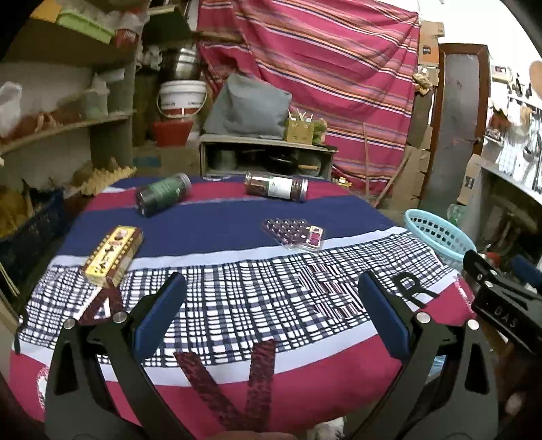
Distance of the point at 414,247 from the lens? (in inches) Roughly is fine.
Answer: 14
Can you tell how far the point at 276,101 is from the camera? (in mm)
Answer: 1032
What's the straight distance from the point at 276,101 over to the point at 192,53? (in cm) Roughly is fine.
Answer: 61
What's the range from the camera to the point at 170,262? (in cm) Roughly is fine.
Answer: 27
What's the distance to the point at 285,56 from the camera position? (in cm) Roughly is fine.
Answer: 114
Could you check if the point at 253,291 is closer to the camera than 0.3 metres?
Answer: Yes
